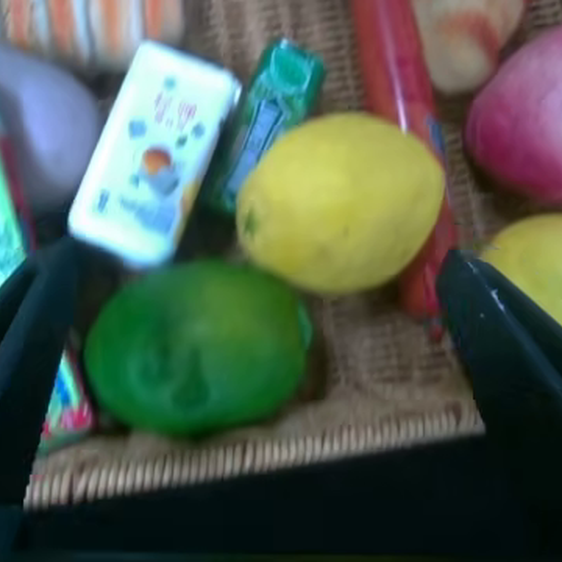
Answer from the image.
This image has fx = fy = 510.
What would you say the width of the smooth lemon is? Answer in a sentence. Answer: The true width of the smooth lemon is 6.6 centimeters.
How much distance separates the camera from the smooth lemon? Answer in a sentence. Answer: In this image, the depth of the smooth lemon is roughly 16.8 centimeters.
